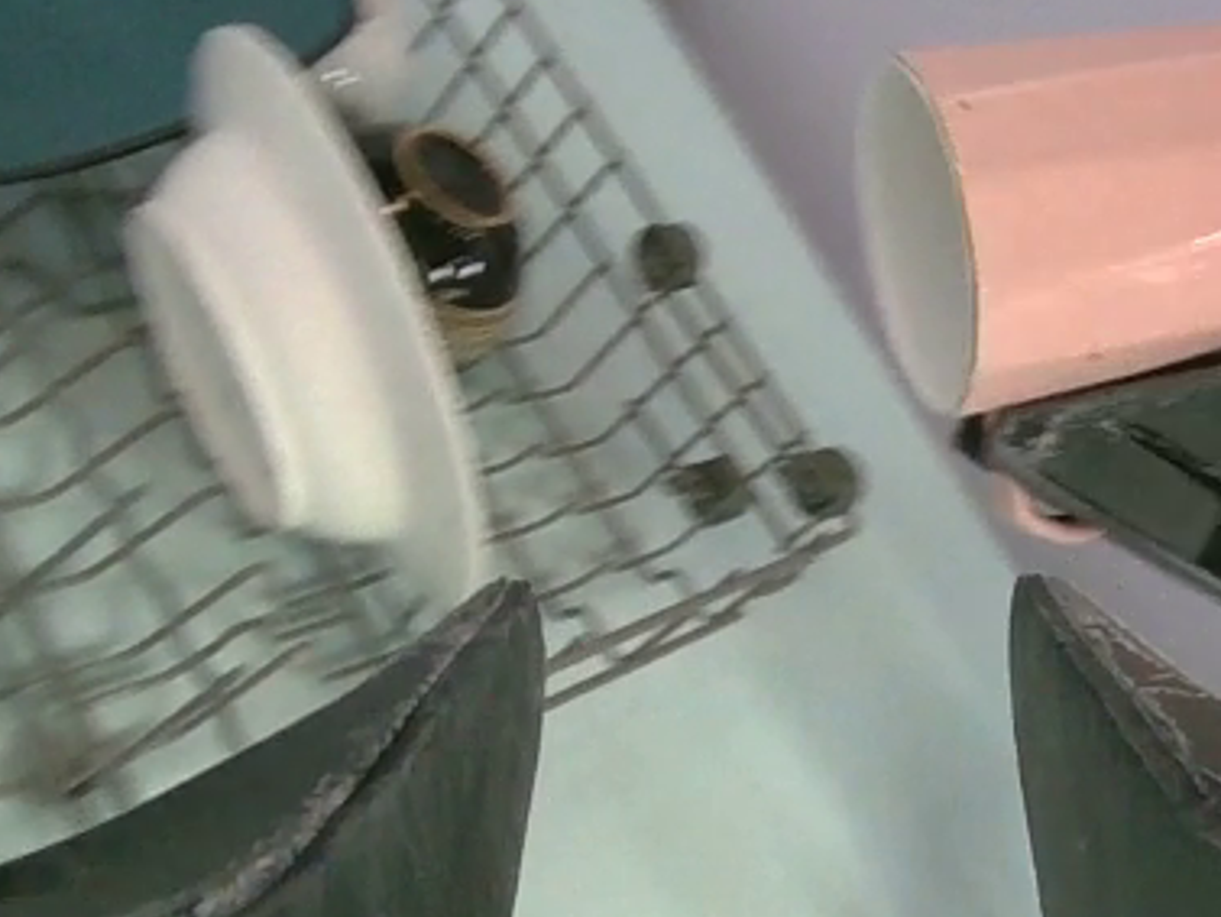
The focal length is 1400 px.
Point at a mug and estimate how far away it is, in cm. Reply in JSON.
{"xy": [1128, 189], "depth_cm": 29.4}
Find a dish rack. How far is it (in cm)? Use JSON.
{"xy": [21, 630], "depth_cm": 40.3}
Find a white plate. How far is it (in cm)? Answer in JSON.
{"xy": [270, 257], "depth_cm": 35.7}
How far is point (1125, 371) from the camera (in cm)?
31.6
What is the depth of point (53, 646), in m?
0.406
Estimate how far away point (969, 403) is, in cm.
31.1
